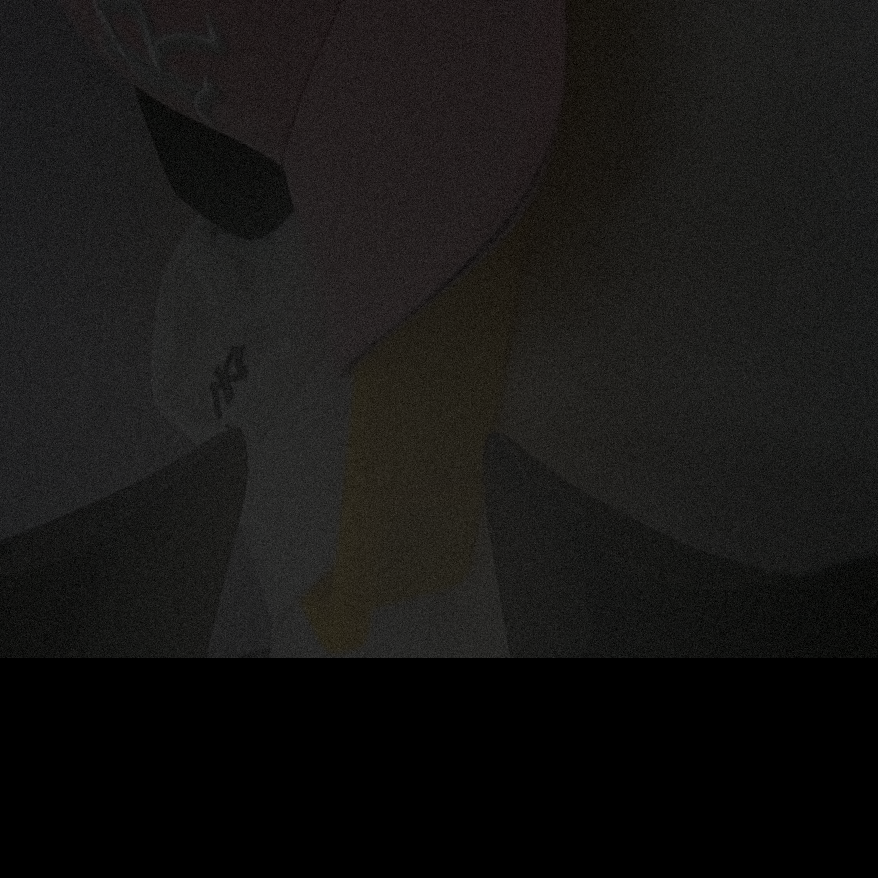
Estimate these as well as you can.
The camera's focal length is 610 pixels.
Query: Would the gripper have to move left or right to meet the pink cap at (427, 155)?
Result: Right.
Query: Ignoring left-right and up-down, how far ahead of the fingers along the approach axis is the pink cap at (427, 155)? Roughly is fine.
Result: ~5 centimeters.
